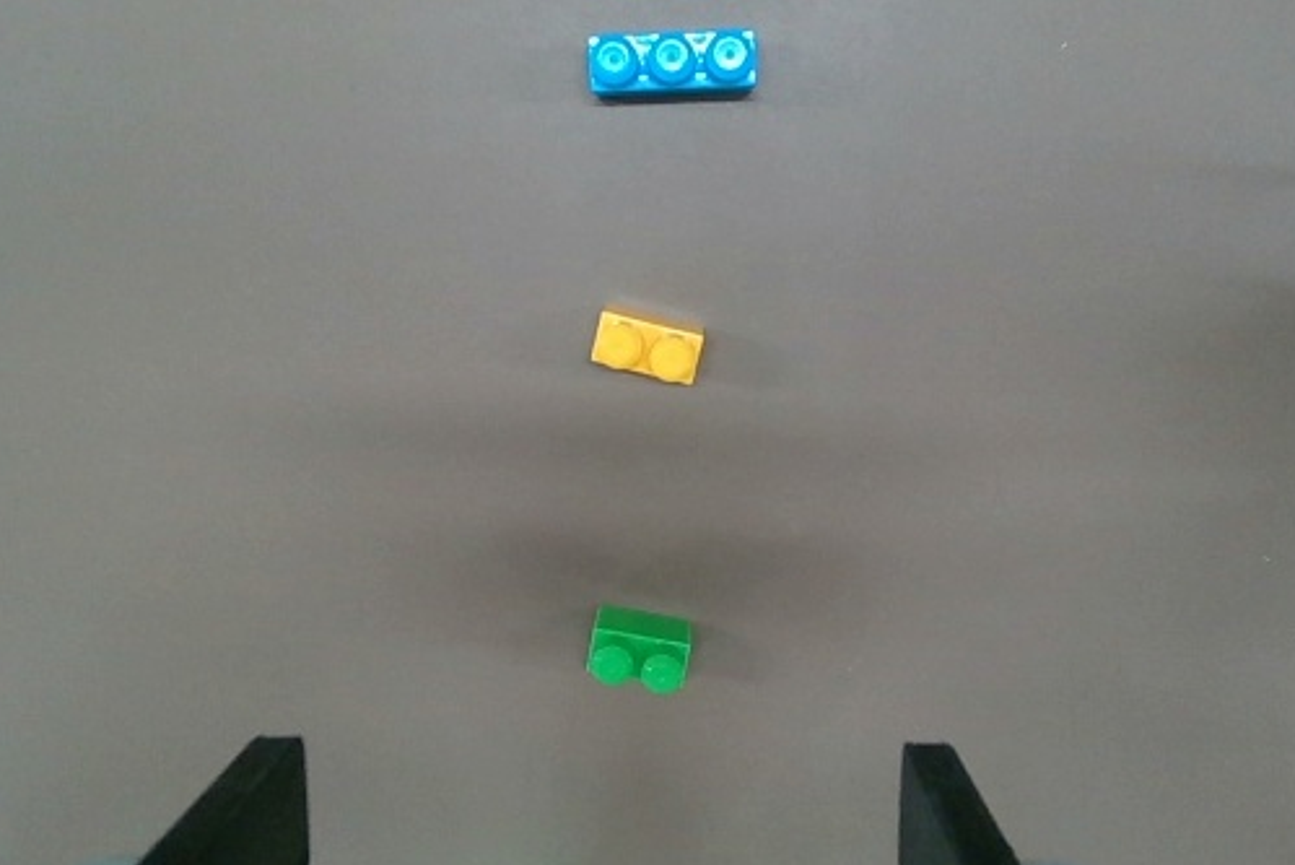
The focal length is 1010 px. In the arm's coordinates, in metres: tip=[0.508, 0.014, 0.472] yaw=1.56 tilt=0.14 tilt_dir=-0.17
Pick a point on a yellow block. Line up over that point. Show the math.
Yellow block: at (631, 344)
Going straight down, the gripper lands at: (672, 308)
Gap right in the image ≈ -0.024 m
Gap up in the image ≈ -0.014 m
Image right, in the arm's axes = (cos(yaw), sin(yaw)) = (cos(1.56), sin(1.56)) = (0.011, 1.000)
Image up, in the arm's axes = (-sin(yaw), cos(yaw)) = (-1.000, 0.011)
Move = gap right × image right + gap up × image up = -0.024 × (0.011, 1.000) + (-0.014) × (-1.000, 0.011) = (0.014, -0.024) m
Target = tip + move = (0.508, 0.014) + (0.014, -0.024) = (0.522, -0.010) m
Length of the move = √(0.014² + (-0.024)²) = 0.028 m
Lined up before moving (within 0.02 m)? 0.028 ≥ 0.02, so no
